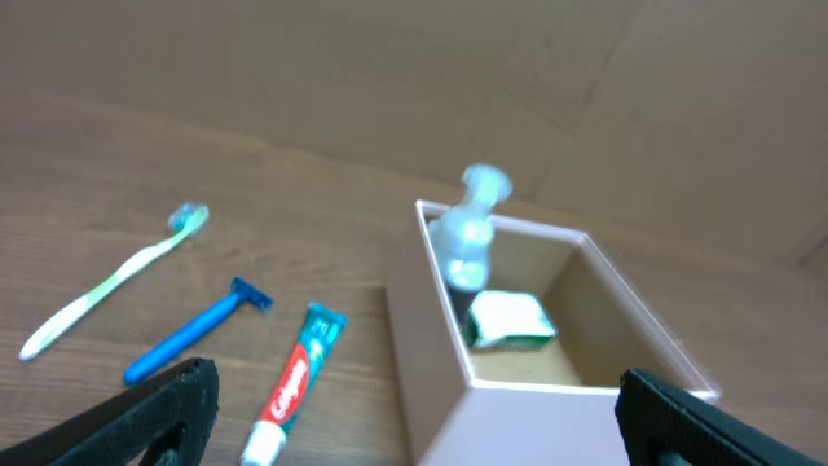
> Shifting the bottle at pixel (461,232) which way, left or right in the camera view, would widen the horizontal gap between it and the teal toothpaste tube?
right
> Imagine a barrier running down the right edge of the frame. Which would be nearer to it sideways, the bottle at pixel (461,232) or the teal toothpaste tube?
the bottle
> With y growing downward, would a filter keeping objects whose y is greater than the y of the teal toothpaste tube keep the bottle at pixel (461,232)?
no
> With y growing downward, would a filter keeping objects whose y is smaller than the y of the bottle at pixel (461,232) keep the teal toothpaste tube?
no
